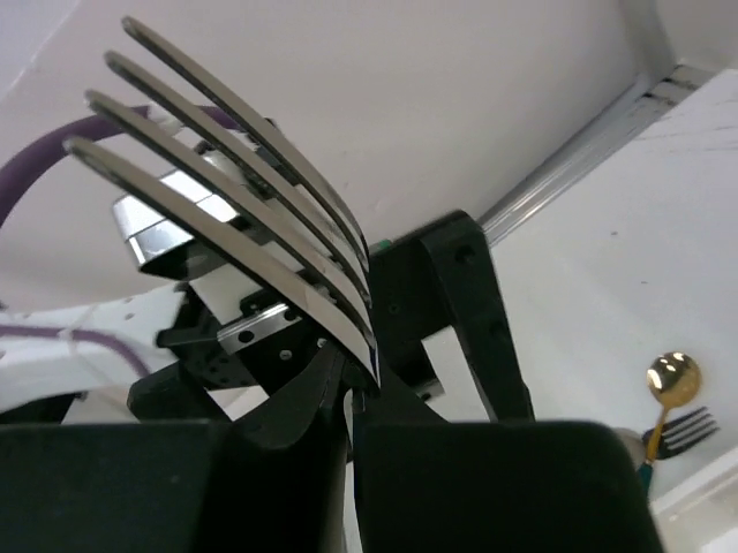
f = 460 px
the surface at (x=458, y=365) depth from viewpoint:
0.574 meters.
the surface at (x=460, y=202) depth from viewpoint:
0.756 meters.
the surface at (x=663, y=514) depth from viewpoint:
0.284 meters.
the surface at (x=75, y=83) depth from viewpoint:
0.528 meters.
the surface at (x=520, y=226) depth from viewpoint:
0.639 meters.
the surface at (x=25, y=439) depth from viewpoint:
0.033 meters.
